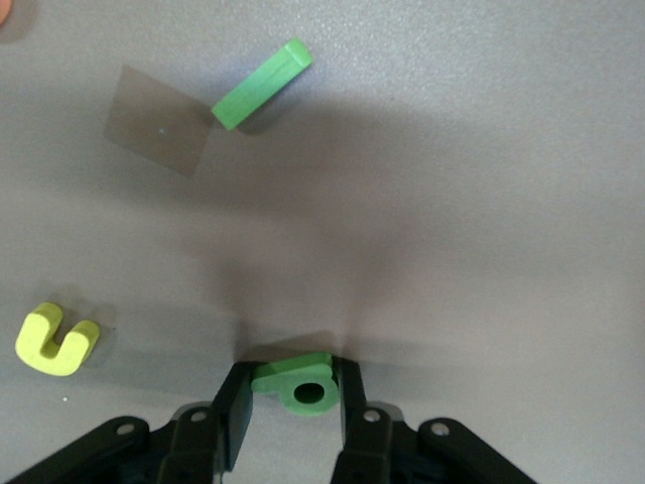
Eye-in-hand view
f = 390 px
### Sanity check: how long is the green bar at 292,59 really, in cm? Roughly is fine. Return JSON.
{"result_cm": 3}

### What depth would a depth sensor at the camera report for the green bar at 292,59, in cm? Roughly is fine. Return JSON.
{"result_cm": 11}

